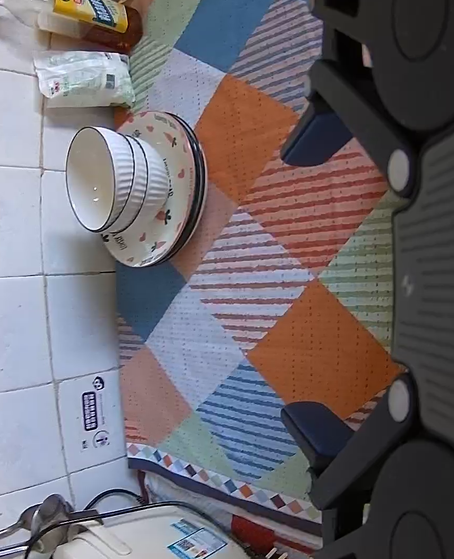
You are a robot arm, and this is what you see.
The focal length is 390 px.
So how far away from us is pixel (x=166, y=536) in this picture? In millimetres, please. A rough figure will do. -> I'd say 431mm.
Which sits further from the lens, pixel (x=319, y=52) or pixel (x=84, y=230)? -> It would be pixel (x=84, y=230).
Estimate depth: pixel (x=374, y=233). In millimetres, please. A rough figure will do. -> I'd say 342mm.
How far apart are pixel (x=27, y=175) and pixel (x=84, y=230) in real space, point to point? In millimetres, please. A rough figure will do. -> Best guess: 121mm.
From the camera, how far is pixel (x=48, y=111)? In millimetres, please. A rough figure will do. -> That's 506mm.
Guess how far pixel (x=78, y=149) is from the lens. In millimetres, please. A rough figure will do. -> 433mm from the camera.
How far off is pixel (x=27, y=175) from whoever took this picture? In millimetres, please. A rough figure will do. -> 486mm or so.
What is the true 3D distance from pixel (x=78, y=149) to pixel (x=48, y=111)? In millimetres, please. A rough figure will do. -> Best guess: 147mm.
